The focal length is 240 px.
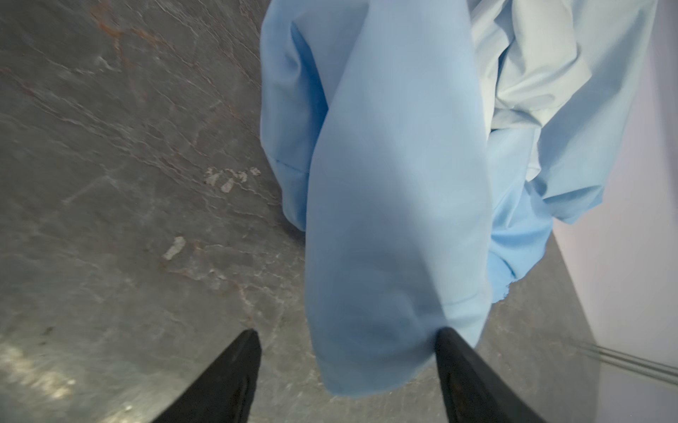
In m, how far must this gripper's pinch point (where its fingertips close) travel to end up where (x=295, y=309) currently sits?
0.10

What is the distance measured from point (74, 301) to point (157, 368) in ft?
0.18

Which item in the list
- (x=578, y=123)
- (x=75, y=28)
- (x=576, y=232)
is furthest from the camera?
(x=576, y=232)

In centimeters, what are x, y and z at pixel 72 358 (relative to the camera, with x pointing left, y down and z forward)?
(13.7, 7.1, 12.0)

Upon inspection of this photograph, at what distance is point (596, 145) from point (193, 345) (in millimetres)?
419

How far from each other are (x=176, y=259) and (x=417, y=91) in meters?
0.16

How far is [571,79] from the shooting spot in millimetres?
177

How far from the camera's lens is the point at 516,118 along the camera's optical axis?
0.20 meters

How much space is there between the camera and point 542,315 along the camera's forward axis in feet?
1.49

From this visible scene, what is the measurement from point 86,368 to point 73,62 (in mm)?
151

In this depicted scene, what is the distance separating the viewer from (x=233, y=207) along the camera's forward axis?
166mm

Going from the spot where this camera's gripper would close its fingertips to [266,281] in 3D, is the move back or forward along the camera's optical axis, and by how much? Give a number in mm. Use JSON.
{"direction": "forward", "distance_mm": 81}

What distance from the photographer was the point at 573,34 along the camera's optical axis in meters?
0.17

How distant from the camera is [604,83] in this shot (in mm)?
233

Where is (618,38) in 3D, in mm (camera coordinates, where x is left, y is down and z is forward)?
(-251, -145, 216)

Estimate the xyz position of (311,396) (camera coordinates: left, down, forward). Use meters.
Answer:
(0.025, 0.140, 0.188)

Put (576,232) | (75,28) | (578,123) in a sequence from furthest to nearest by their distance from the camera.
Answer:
(576,232) > (578,123) > (75,28)

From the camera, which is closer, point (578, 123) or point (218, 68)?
point (218, 68)

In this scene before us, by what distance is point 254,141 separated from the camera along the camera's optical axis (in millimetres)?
177

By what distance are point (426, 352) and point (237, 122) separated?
173 mm

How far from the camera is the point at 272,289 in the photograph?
177mm

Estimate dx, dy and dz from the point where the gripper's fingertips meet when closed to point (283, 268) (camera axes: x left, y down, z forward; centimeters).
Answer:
(4.5, -0.7, 8.9)

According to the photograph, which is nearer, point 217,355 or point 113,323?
point 113,323

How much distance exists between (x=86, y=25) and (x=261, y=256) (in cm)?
15.6

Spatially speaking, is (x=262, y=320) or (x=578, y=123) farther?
(x=578, y=123)

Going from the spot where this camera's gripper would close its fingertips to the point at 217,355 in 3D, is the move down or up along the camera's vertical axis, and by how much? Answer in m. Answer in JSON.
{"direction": "down", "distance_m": 0.039}

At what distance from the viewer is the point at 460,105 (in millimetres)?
80
